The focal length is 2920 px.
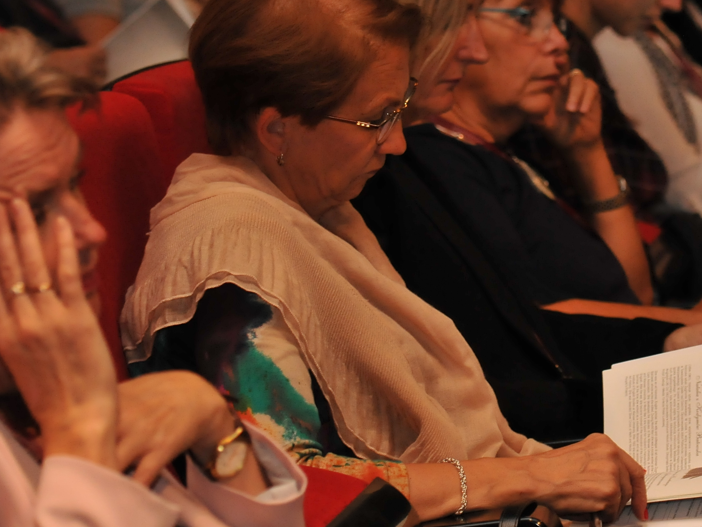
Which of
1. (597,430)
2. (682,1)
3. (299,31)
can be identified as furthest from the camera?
(682,1)

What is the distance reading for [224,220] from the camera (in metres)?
3.13

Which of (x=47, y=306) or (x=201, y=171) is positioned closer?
(x=47, y=306)

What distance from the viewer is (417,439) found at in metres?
3.31

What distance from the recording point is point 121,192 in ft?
11.2

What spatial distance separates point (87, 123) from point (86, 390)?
104 centimetres

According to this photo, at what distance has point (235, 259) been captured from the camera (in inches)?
121

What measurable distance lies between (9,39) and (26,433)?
0.33m

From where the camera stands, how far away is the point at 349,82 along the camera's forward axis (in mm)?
3255

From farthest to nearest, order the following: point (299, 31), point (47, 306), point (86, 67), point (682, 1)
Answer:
point (682, 1) → point (86, 67) → point (299, 31) → point (47, 306)

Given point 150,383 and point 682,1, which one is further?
point 682,1

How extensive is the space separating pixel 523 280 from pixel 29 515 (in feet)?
6.47

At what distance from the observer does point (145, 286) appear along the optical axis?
3130 mm

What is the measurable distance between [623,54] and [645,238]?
2.19 feet

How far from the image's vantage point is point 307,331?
3119mm

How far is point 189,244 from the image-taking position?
10.2ft

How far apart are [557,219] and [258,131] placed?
1.24 metres

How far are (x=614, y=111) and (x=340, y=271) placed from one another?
223 centimetres

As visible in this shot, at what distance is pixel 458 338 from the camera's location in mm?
3546

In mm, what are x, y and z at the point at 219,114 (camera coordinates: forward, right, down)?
(3372, -151, -171)

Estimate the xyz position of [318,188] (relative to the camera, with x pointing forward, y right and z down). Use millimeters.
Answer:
(3392, -37, -87)

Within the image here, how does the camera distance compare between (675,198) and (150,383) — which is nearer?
(150,383)

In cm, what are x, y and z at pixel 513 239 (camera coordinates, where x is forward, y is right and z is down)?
(421, 23, -4)
